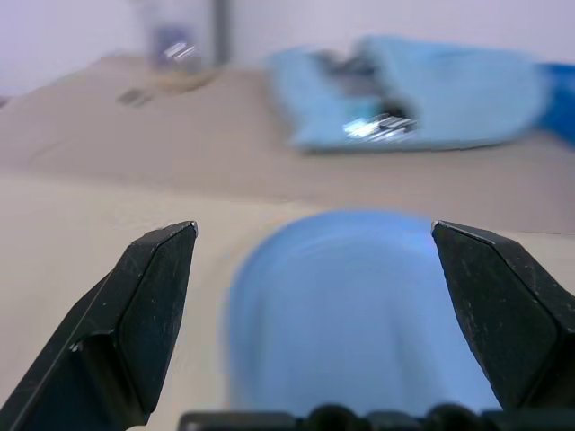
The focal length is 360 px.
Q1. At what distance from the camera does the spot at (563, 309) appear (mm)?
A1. Around 62 mm.

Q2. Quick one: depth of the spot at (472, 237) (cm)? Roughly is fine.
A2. Around 9 cm.

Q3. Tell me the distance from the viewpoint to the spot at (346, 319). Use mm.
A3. Around 201 mm.

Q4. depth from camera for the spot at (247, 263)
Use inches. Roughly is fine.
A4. Around 9 in.

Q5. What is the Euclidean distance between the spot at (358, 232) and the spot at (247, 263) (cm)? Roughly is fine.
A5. Around 8 cm.

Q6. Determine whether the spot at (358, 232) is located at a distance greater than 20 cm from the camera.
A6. Yes.

